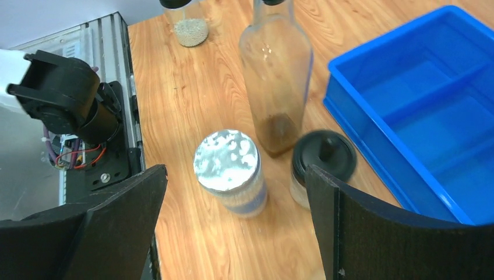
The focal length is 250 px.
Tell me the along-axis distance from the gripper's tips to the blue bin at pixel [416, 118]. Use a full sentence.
To be level with the blue bin at pixel [416, 118], the gripper must still advance 17.3 centimetres.

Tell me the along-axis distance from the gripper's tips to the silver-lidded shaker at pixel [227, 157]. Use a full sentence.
To be level with the silver-lidded shaker at pixel [227, 157], the gripper must still advance 4.4 centimetres.

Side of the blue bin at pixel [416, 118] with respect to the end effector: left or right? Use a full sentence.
Aligning the TCP with the blue bin at pixel [416, 118] requires a shift to the right.

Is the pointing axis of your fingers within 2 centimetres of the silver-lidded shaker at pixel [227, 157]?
No.

